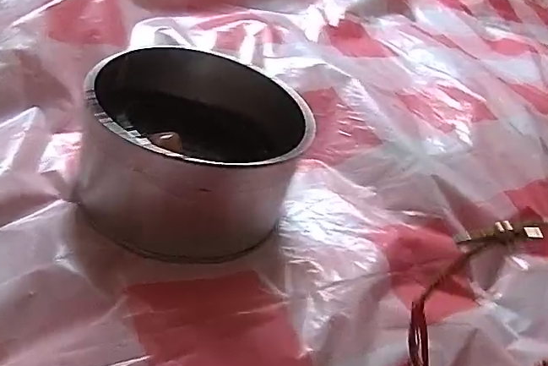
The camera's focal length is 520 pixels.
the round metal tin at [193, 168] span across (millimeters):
83
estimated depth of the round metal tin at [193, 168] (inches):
7.0
